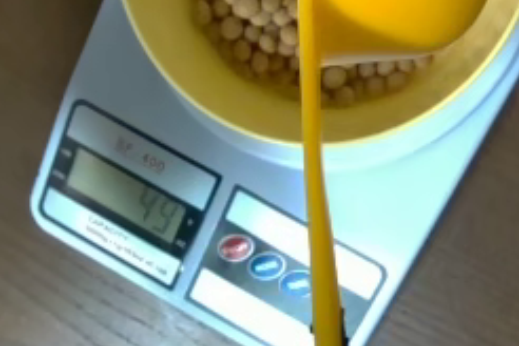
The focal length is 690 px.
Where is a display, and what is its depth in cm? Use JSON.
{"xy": [98, 178], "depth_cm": 28.0}
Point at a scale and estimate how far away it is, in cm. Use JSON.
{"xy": [167, 195], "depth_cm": 27.3}
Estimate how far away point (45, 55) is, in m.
0.29
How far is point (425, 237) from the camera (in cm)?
25.6
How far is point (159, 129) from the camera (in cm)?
26.7
